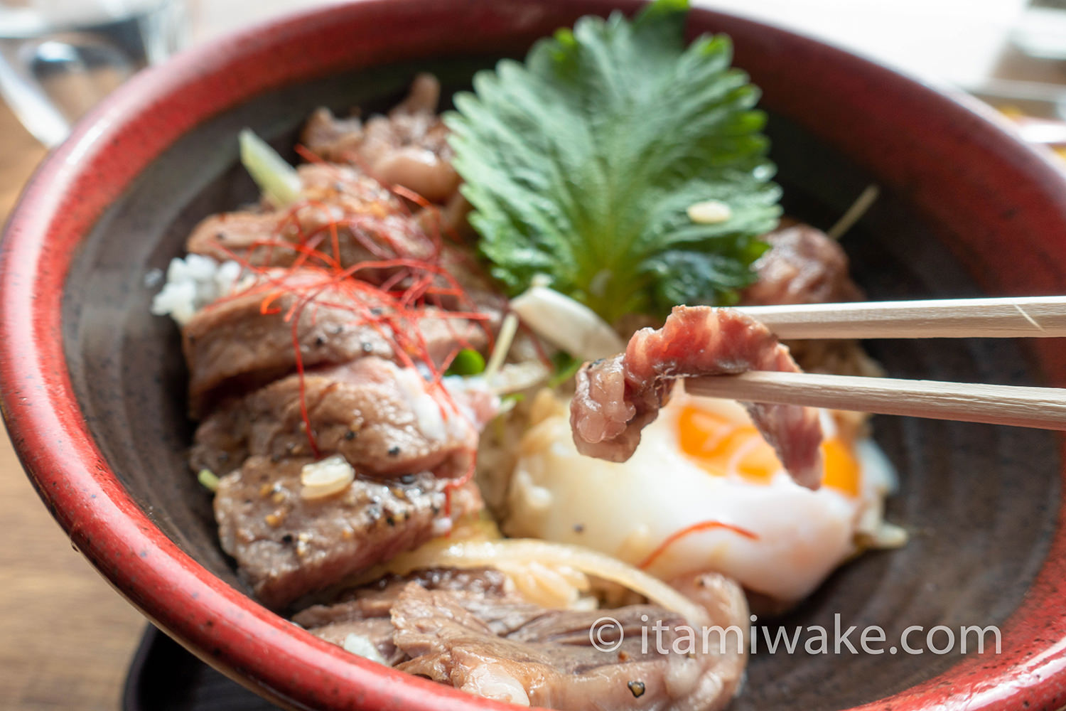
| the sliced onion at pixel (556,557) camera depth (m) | 0.152 |
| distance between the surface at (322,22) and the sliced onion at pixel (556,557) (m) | 0.103 |
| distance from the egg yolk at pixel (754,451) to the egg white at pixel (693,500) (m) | 0.014 |
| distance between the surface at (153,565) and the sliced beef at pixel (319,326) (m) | 0.047 |
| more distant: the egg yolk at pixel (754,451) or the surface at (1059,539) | egg yolk at pixel (754,451) |
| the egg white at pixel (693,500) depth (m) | 0.162 |
